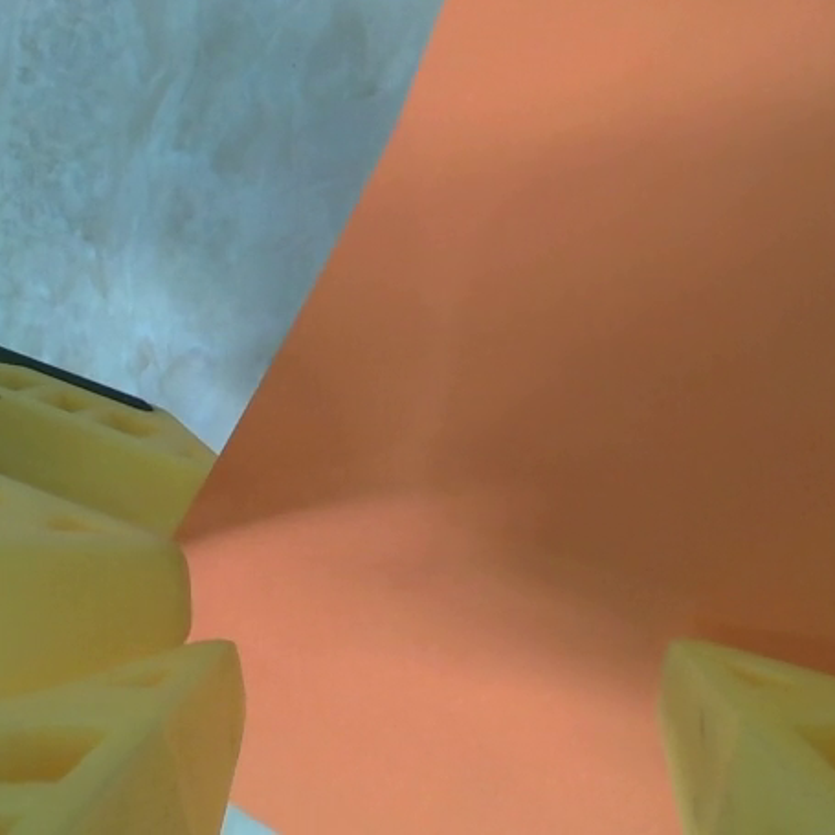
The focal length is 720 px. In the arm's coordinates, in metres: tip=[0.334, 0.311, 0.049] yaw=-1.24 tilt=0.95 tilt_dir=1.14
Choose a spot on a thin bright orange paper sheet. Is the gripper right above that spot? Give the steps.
Thin bright orange paper sheet: pixel (657, 356)
Where the gripper would land: (587, 644)
Offset right in the picture ≈ 0.015 m
Offset up in the picture ≈ 0.044 m
Picture right, in the arm's axes = (cos(yaw), sin(yaw)) = (cos(-1.24), sin(-1.24)) = (0.325, -0.946)
Picture up, in the arm's axes = (-sin(yaw), cos(yaw)) = (0.946, 0.325)
Move = offset right · picture right + offset up · picture up = 0.015 · (0.325, -0.946) + 0.044 · (0.946, 0.325) = (0.046, 0.000) m
Target = tip + move = (0.334, 0.311) + (0.046, 0.000) = (0.380, 0.311) m
Length of the move = √(0.046² + 0.000²) = 0.046 m
Lined up (within 0.02 m)? 0.046 ≥ 0.02, so no
